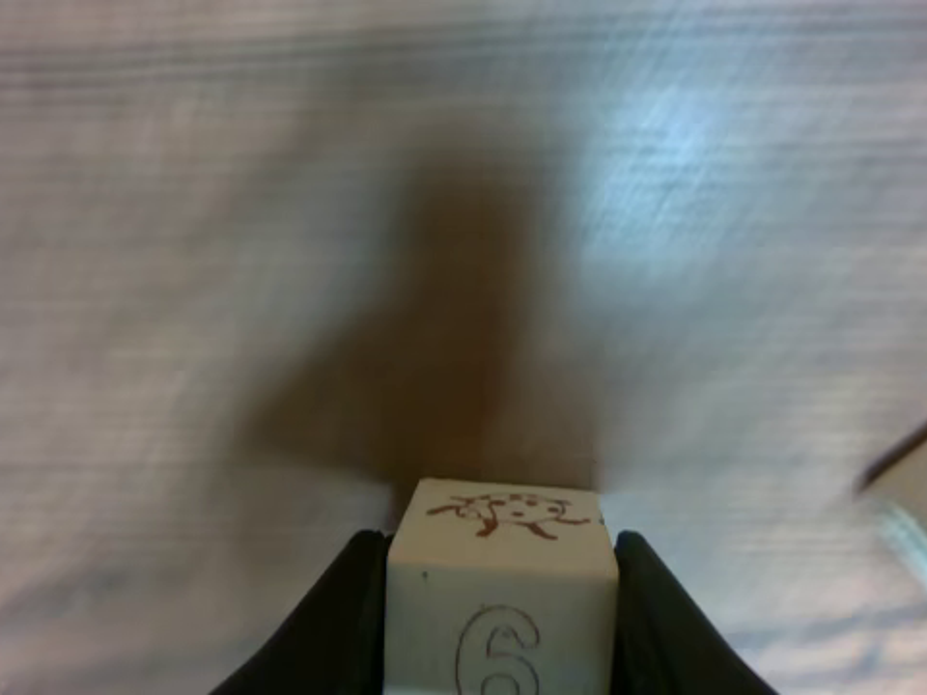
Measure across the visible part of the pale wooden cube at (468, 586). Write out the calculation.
Actual size ≈ 2.9 cm
Edge pixels: (387, 586), (617, 586)
Size in pixels = 617 - 387 = 230 px
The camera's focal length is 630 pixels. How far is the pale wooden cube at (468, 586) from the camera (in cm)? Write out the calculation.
Distance from the camera = focal length · actual size / size in pixels = 630 · 2.9 / 230 = 7.9 cm
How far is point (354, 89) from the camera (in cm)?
9.8
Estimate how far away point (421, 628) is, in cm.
8.1
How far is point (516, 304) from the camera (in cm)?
10.4
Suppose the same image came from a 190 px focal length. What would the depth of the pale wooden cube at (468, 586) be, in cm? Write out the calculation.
Distance from the camera = focal length · actual size / size in pixels = 190 · 2.9 / 230 = 2.4 cm
